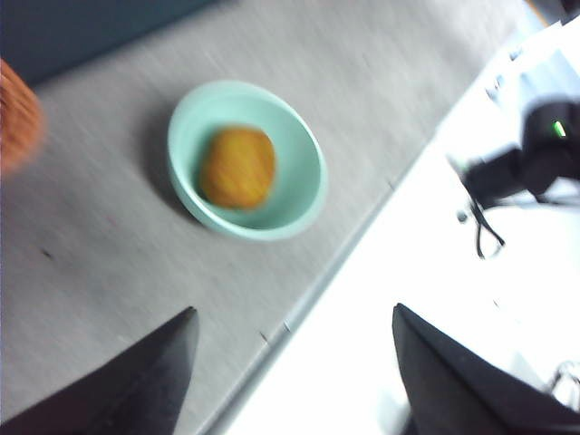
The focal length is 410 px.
**Not the length, the width: how wide is the fuzzy brown-yellow kiwi near (238,168)?**
Around 5.4 cm

**Between the basket near (21,112) and the fuzzy brown-yellow kiwi near (238,168), which is at greater depth?**
The fuzzy brown-yellow kiwi

